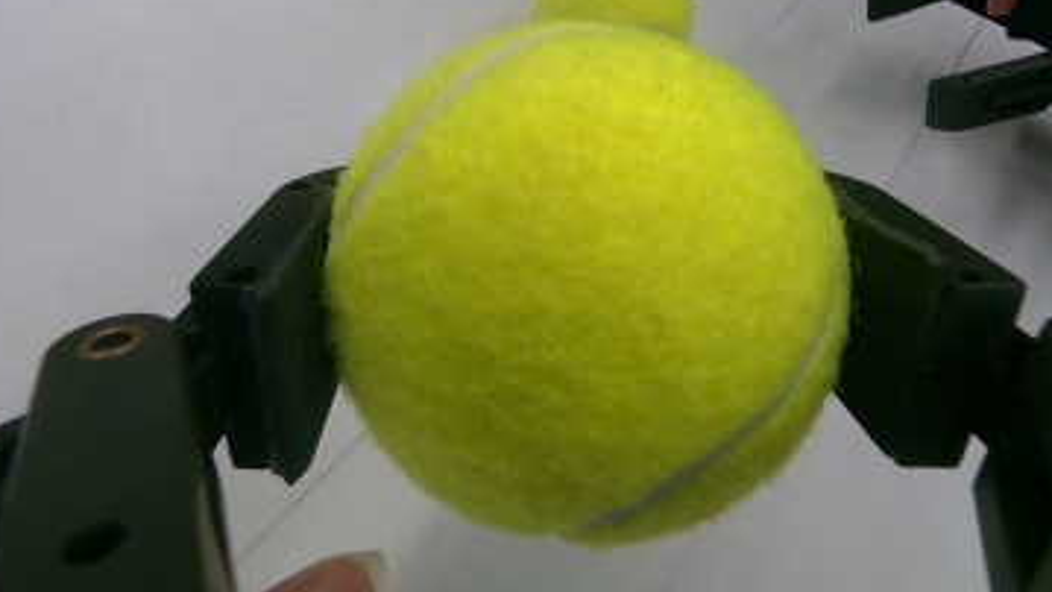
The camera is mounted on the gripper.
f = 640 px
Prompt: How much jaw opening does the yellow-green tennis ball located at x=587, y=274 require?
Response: About 6.9cm across.

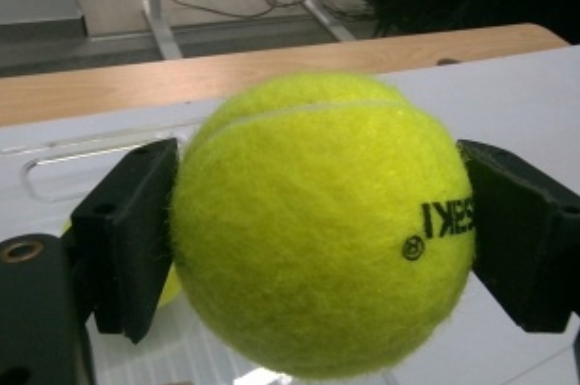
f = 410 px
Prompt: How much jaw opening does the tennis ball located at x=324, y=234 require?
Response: About 6.5cm across.

